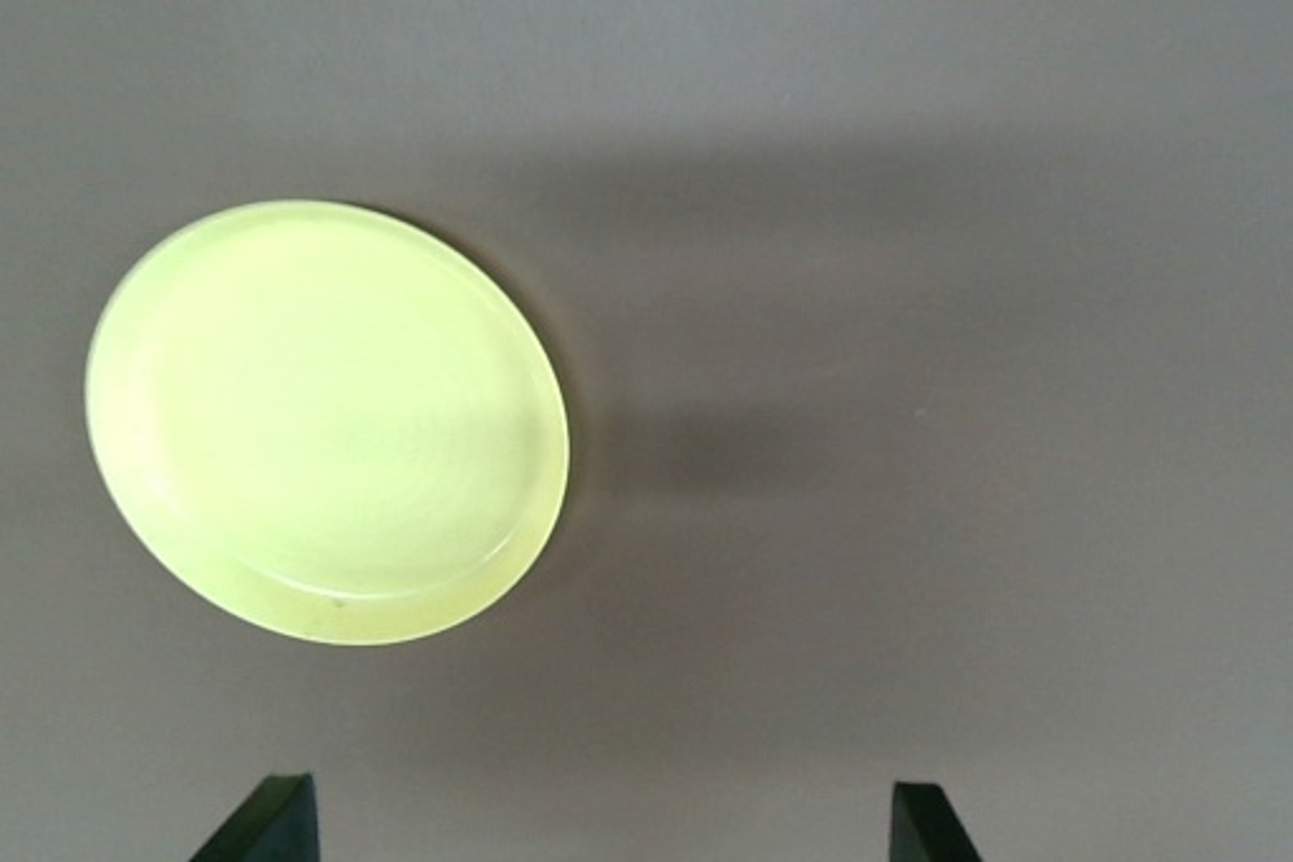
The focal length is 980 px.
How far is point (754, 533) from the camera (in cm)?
41.4
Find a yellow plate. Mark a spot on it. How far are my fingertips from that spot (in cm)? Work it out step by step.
Where the fingertips would meet: pixel (612, 802), depth ~ 16.4 cm
Yellow plate: pixel (331, 437), depth ~ 39.5 cm
Forward = object depth - fingertip depth = 39.5 - 16.4 = 23.1 cm
Right of the fingertips ~ -12.9 cm
Down from the fingertips ~ -6.4 cm
Total distance = sqrt(forward**2 + right**2 + down**2) = sqrt(23.1**2 + (-12.9)**2 + (-6.4)**2) = 27.2 cm
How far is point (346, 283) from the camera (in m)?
0.370
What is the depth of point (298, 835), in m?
0.143
